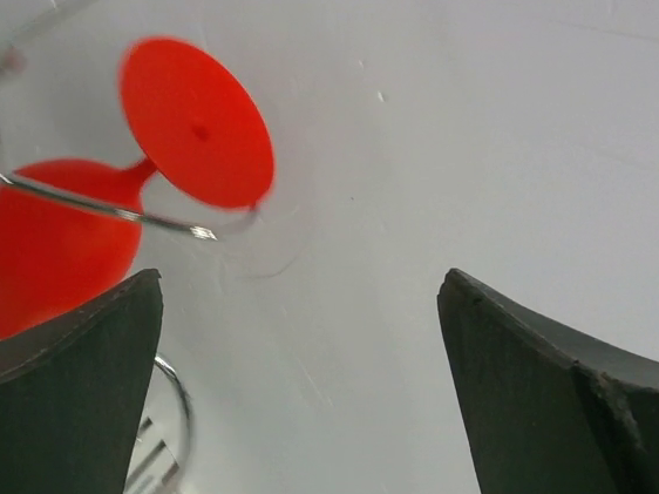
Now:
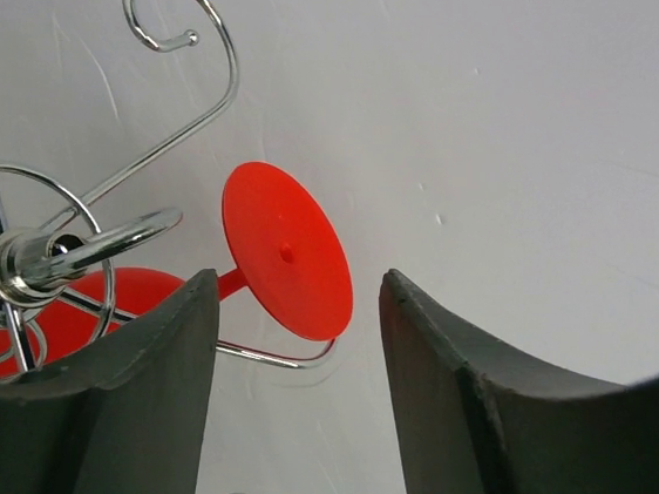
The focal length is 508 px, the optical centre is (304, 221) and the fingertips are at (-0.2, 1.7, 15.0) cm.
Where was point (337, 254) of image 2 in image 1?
[258, 128]
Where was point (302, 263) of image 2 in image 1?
[217, 139]
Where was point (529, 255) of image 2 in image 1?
[470, 128]
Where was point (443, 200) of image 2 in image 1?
[385, 76]
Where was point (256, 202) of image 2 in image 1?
[163, 80]
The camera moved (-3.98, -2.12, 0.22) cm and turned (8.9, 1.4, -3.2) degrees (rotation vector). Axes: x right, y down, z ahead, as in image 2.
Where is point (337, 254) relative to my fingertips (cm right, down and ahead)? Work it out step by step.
Match in image 1: (258, 128)
Lens distortion: small
Corrected for the turn = (258, 128) rotated by (-8.9, -1.4, 3.2) degrees = (249, 205)
Parallax in x = 249 - 337 = -88 px
Pixels from centre = 249 - 304 = -55 px
Depth = (focal length · move right - pixels from centre · move ahead) / parallax = (508 · (-3.98) - (-55) · 0.22) / (-88) = (-2021.84 - (-12.1)) / (-88) = -2009.74 / (-88) = 22.8 cm
Right of the camera = (x - centre x) · depth / focal length = (337 - 304) · 22.8 / 508 = 1.5 cm
Down from the camera = (y - centre y) · depth / focal length = (254 - 221) · 22.8 / 508 = 1.5 cm
From the fingertips = (right, down, depth) - fingertips = (1.5, 1.5, 22.8) - (-0.2, 1.7, 15.0) = (1.7, -0.2, 7.8) cm
Would the fingertips close on that exact spot? no
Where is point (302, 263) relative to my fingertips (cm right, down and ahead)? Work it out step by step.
Match in image 1: (217, 139)
Lens distortion: small
Corrected for the turn = (217, 139) rotated by (-8.9, -1.4, 3.2) degrees = (208, 213)
Parallax in x = 208 - 302 = -94 px
Pixels from centre = 208 - 304 = -96 px
Depth = (focal length · move right - pixels from centre · move ahead) / parallax = (508 · (-3.98) - (-96) · 0.22) / (-94) = (-2021.84 - (-21.12)) / (-94) = -2000.72 / (-94) = 21.3 cm
Right of the camera = (x - centre x) · depth / focal length = (302 - 304) · 21.3 / 508 = -0.1 cm
Down from the camera = (y - centre y) · depth / focal length = (263 - 221) · 21.3 / 508 = 1.8 cm
From the fingertips = (right, down, depth) - fingertips = (-0.1, 1.8, 21.3) - (-0.2, 1.7, 15.0) = (0.1, 0.1, 6.3) cm
Would the fingertips close on that exact spot? no
